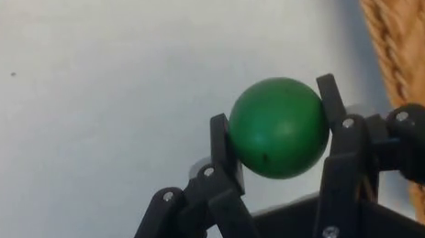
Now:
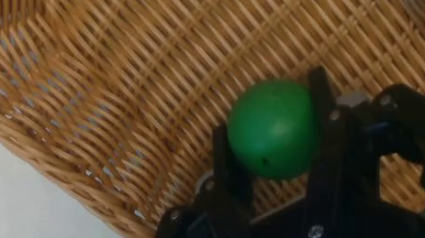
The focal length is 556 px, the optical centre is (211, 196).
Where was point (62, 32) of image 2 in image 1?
out of view
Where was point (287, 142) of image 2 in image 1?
moved
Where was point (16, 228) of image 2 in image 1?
[238, 33]
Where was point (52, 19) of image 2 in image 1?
out of view
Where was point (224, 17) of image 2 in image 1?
out of view
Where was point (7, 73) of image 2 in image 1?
out of view
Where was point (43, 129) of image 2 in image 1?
out of view
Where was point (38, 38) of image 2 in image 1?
out of view
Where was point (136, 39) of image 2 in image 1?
out of view
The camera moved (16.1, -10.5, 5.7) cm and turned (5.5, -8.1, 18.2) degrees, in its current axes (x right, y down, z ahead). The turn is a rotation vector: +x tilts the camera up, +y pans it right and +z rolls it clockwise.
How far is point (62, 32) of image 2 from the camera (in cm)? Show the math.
Match in image 1: out of view, so can't triangulate
Depth by eye ≈ 26.6 cm
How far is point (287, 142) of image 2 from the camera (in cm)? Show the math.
Match in image 1: it moved, so can't triangulate
Depth by eye ≈ 20.1 cm
